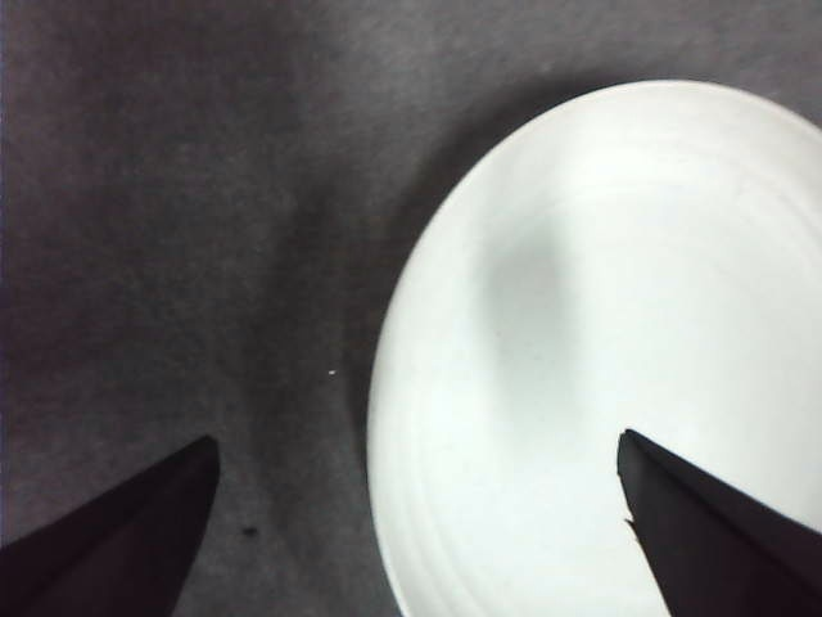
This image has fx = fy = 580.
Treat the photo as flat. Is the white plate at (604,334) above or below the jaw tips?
above
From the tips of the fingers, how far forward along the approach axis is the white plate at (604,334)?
71 millimeters
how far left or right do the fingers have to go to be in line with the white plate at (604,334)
right by 59 millimeters
